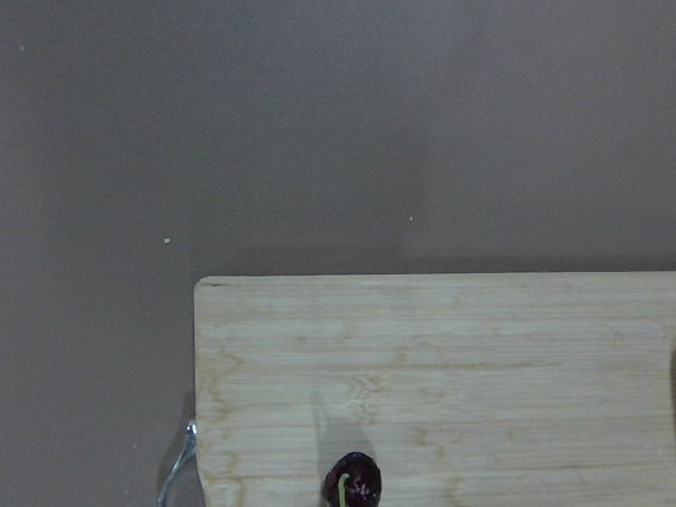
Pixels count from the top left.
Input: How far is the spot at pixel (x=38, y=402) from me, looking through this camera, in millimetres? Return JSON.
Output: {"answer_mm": 251}
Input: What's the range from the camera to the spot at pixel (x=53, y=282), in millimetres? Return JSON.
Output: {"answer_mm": 247}
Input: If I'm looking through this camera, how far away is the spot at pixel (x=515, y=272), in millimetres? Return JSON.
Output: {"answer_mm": 258}
